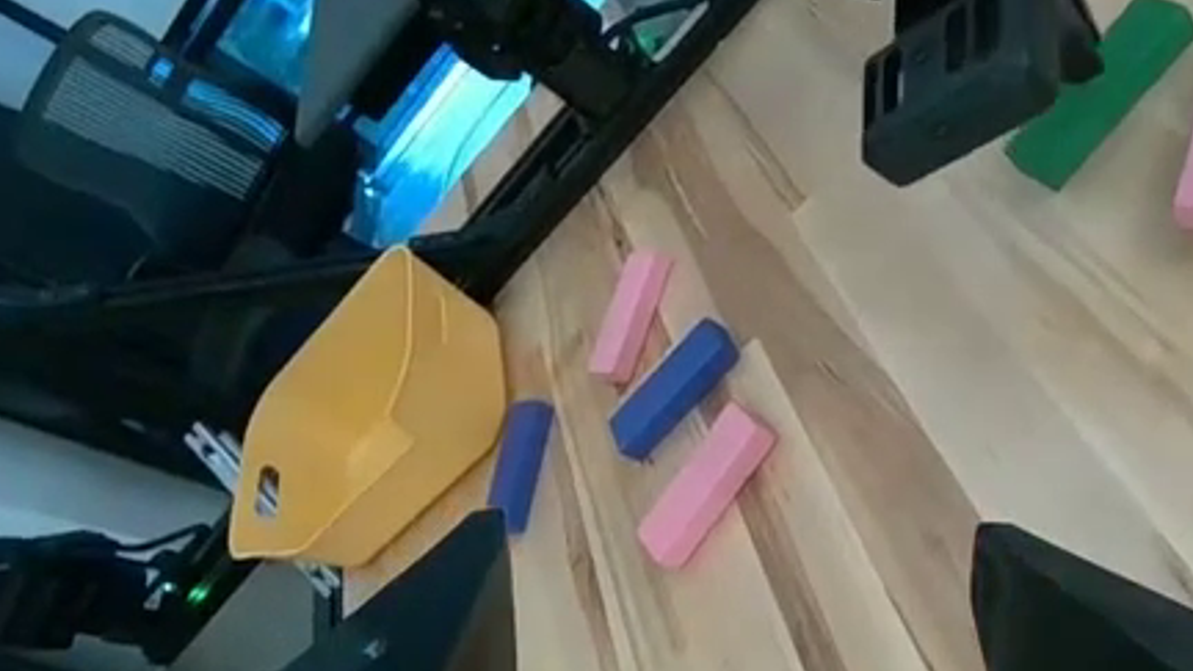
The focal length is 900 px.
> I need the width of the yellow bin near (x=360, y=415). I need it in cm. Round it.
About 21 cm.
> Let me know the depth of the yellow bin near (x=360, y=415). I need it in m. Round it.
About 0.66 m.
